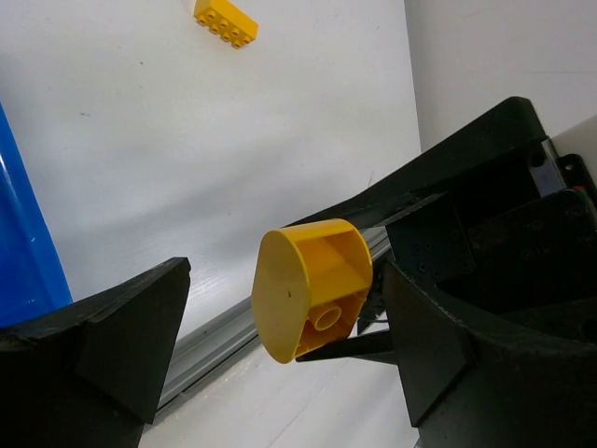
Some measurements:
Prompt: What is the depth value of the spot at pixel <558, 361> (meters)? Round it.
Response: Depth: 0.05 meters.

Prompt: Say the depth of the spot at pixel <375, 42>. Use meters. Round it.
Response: Depth: 0.66 meters.

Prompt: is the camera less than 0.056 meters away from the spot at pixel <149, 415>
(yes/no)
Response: No

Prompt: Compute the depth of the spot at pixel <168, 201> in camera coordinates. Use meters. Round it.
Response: The camera is 0.38 meters from the spot at pixel <168, 201>.

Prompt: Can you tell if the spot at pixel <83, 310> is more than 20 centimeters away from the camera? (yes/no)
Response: No

